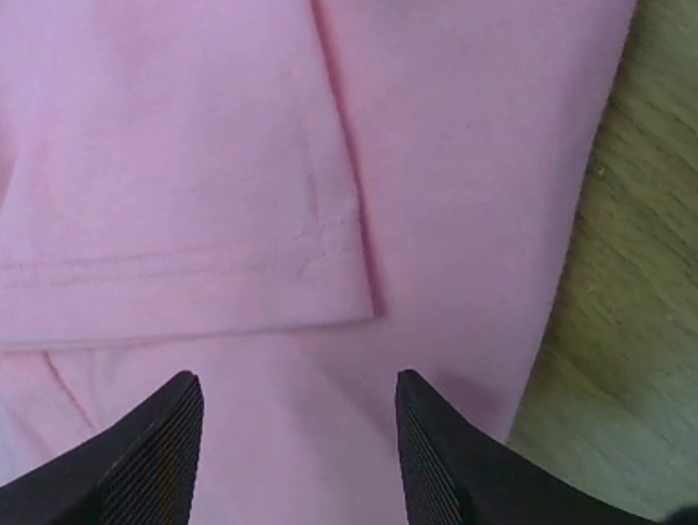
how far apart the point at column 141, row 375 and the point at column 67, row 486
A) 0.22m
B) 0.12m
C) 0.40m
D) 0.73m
B)
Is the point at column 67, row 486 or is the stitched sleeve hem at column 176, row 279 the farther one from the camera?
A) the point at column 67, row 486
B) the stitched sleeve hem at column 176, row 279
B)
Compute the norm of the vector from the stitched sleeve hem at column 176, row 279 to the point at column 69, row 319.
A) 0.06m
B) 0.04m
B)
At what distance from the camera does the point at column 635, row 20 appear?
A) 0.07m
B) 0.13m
B)
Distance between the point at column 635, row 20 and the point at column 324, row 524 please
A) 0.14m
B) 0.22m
A)
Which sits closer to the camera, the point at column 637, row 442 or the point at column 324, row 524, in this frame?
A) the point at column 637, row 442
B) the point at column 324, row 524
A)
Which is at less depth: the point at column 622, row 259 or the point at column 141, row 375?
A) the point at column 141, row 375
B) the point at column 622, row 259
B)
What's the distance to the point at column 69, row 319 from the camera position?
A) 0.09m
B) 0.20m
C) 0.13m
B)
